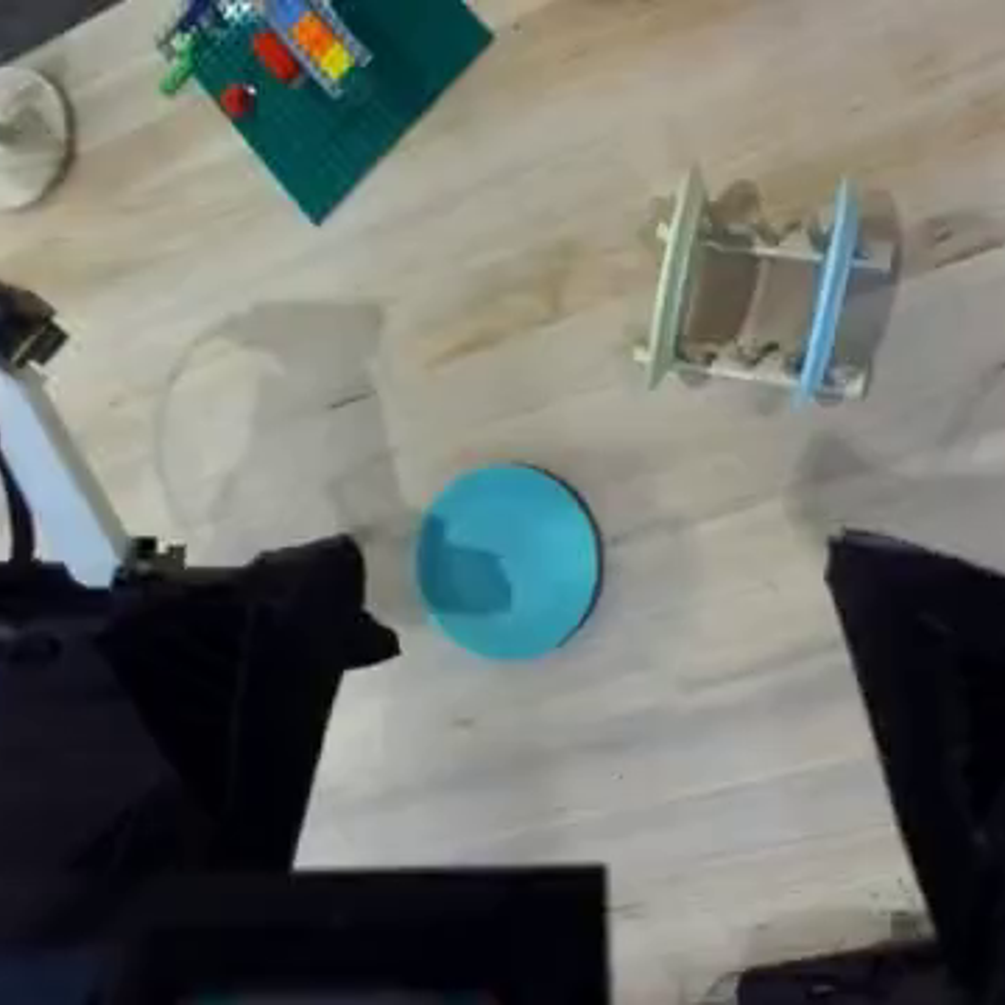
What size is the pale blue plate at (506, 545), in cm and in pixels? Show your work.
Physical size: about 11.1 cm
Edges: (509, 467), (509, 657)
Apparent size = 657 - 467 = 190 px
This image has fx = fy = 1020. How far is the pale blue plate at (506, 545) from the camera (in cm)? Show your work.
Depth = focal length * physical size / apparent size = 1020 * 11.1 / 190 = 59.6 cm
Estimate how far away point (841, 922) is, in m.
0.55
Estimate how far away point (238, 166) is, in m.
0.67
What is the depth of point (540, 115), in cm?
60.4
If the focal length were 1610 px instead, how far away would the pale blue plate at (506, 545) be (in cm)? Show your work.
Depth = focal length * physical size / apparent size = 1610 * 11.1 / 190 = 94.1 cm
